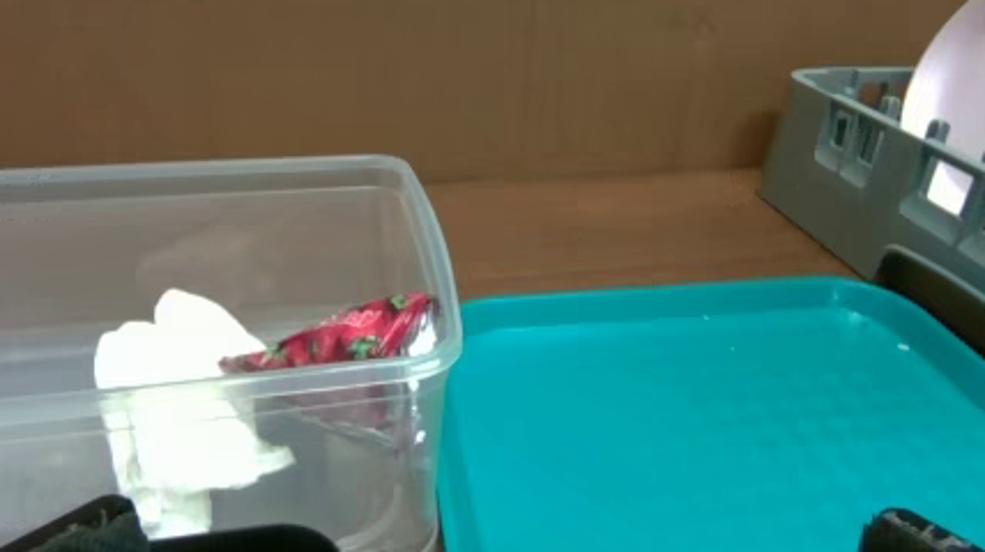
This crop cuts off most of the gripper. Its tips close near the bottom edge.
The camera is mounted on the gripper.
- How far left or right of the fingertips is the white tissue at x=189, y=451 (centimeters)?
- 10.0cm to the left
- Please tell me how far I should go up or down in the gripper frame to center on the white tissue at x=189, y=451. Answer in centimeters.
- 8.3cm down
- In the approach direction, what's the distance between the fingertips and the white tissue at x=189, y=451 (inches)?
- approx. 4.6in
